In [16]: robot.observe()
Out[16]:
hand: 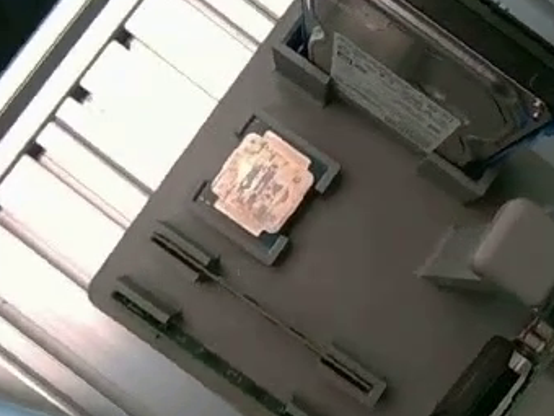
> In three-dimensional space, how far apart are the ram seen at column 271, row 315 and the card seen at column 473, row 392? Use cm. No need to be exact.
12cm
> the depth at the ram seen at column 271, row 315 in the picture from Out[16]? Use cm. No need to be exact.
34cm
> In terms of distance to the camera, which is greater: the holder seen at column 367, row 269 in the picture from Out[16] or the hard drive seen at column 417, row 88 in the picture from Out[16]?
the holder
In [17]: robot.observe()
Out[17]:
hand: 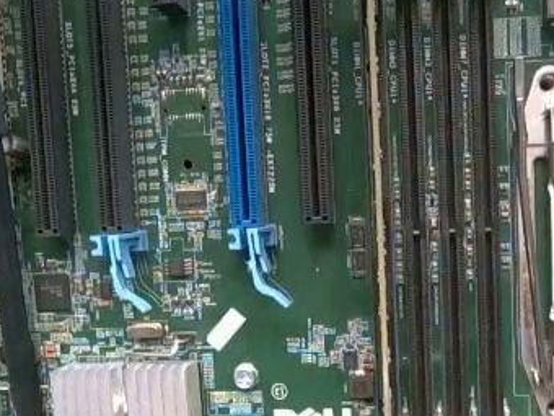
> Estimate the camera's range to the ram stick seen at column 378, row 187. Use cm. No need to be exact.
19cm
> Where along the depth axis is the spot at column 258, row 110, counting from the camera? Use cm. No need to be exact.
19cm
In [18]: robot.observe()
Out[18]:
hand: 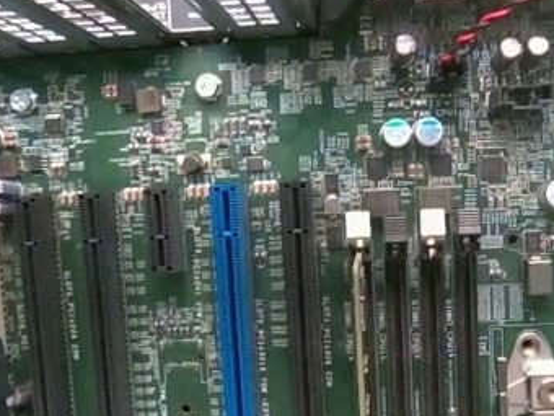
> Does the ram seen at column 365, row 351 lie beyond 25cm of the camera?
no
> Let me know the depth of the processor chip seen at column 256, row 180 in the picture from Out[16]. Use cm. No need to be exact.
34cm
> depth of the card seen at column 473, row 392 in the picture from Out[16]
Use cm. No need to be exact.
28cm
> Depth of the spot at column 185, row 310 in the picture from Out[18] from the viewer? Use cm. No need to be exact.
20cm
